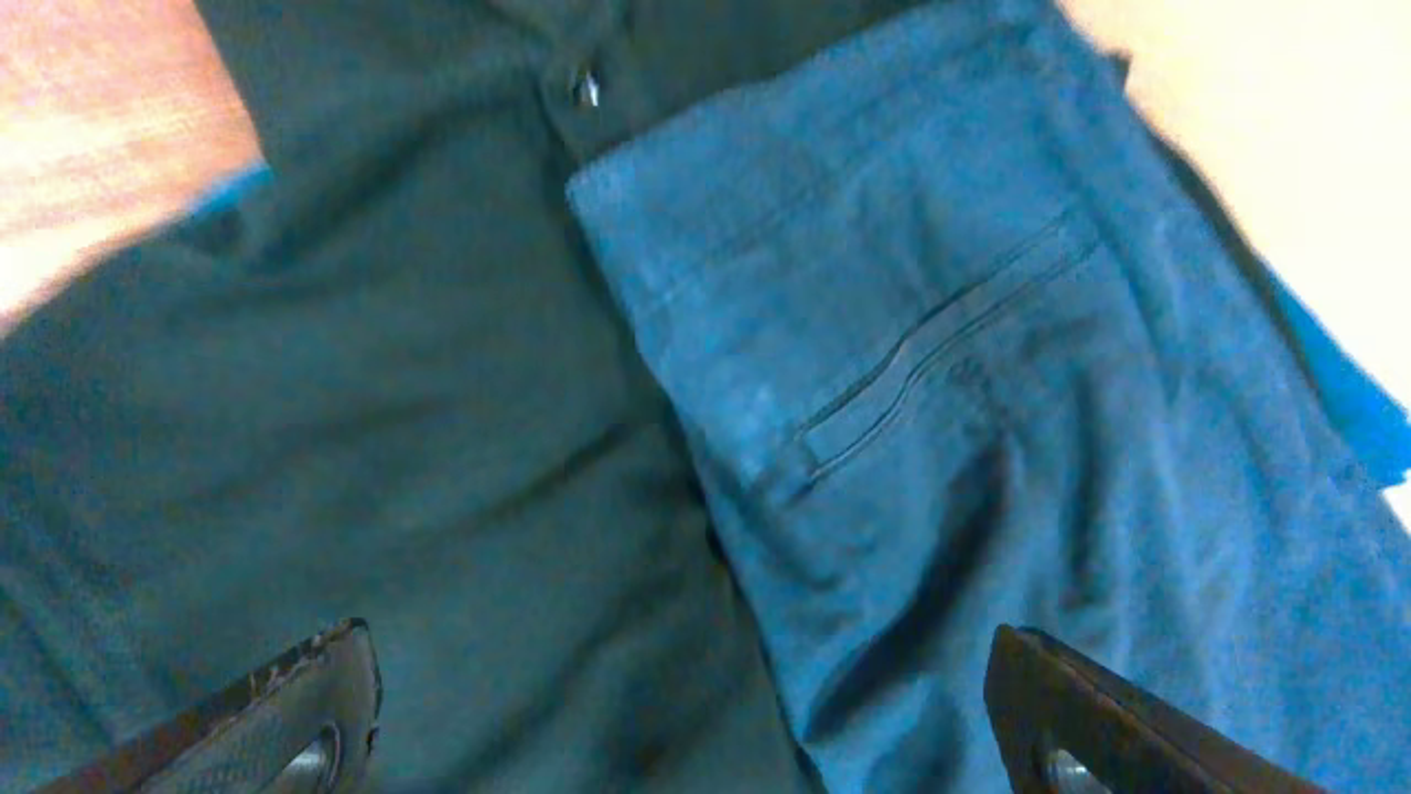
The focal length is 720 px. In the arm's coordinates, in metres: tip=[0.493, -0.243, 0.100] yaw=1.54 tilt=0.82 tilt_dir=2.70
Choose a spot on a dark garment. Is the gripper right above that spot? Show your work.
Dark garment: pixel (340, 428)
Going straight down, the gripper lands at: (558, 639)
Gap right in the image ≈ -0.053 m
Gap up in the image ≈ 0.045 m
Image right, in the arm's axes = (cos(yaw), sin(yaw)) = (cos(1.54), sin(1.54)) = (0.031, 1.000)
Image up, in the arm's axes = (-sin(yaw), cos(yaw)) = (-1.000, 0.031)
Move = gap right × image right + gap up × image up = -0.053 × (0.031, 1.000) + 0.045 × (-1.000, 0.031) = (-0.047, -0.052) m
Target = tip + move = (0.493, -0.243) + (-0.047, -0.052) = (0.446, -0.295) m
Distance to move = √((-0.047)² + (-0.052)²) = 0.070 m
Lined up (within 0.02 m)? 0.070 ≥ 0.02, so no
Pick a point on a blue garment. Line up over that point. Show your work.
Blue garment: pixel (1010, 433)
Going straight down, the gripper lands at: (558, 639)
Gap right in the image ≈ 0.132 m
Gap up in the image ≈ 0.060 m
Image right, in the arm's axes = (cos(yaw), sin(yaw)) = (cos(1.54), sin(1.54)) = (0.031, 1.000)
Image up, in the arm's axes = (-sin(yaw), cos(yaw)) = (-1.000, 0.031)
Move = gap right × image right + gap up × image up = 0.132 × (0.031, 1.000) + 0.060 × (-1.000, 0.031) = (-0.056, 0.134) m
Target = tip + move = (0.493, -0.243) + (-0.056, 0.134) = (0.437, -0.109) m
Distance to move = √((-0.056)² + 0.134²) = 0.145 m
Lined up already (within 0.02 m)? 0.145 ≥ 0.02, so no
